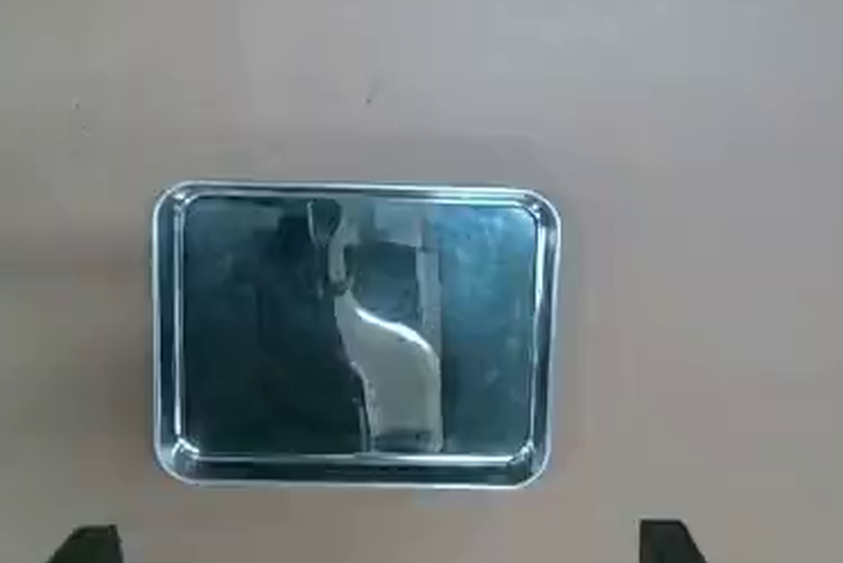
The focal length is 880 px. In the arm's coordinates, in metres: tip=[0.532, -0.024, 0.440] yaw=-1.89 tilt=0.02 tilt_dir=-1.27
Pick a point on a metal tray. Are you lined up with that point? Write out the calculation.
Metal tray: pixel (351, 335)
Going straight down, the gripper lands at: (415, 236)
Gap right in the picture ≈ -0.044 m
Gap up in the picture ≈ -0.066 m
Picture right, in the arm's axes = (cos(yaw), sin(yaw)) = (cos(-1.89), sin(-1.89)) = (-0.314, -0.949)
Picture up, in the arm's axes = (-sin(yaw), cos(yaw)) = (0.949, -0.314)
Move = gap right * picture right + gap up * picture up = -0.044 * (-0.314, -0.949) + (-0.066) * (0.949, -0.314) = (-0.049, 0.062) m
Goal = tip + move = (0.532, -0.024) + (-0.049, 0.062) = (0.483, 0.038) m
Length of the move = sqrt((-0.049)^2 + 0.062^2) = 0.079 m
Lined up (within 0.02 m)? 0.079 >= 0.02, so no
